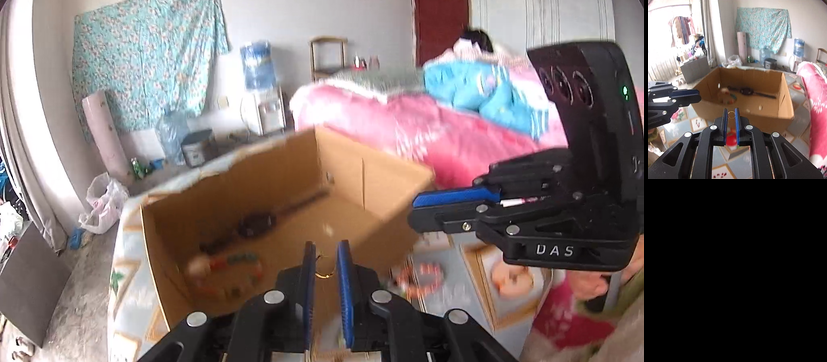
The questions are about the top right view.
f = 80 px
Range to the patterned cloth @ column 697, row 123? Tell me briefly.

27.8 centimeters, roughly.

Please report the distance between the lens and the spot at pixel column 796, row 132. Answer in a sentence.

The depth is 20.3 centimeters.

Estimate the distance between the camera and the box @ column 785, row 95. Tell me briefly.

22.5 centimeters, roughly.

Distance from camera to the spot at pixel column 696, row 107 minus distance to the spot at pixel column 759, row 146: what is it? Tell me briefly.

18.6 centimeters behind.

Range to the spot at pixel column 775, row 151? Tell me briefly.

Maybe 5.0 centimeters.

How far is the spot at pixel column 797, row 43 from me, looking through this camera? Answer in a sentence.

That's 125.5 centimeters.

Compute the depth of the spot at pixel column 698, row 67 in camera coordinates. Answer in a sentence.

It's roughly 147.5 centimeters from the lens.

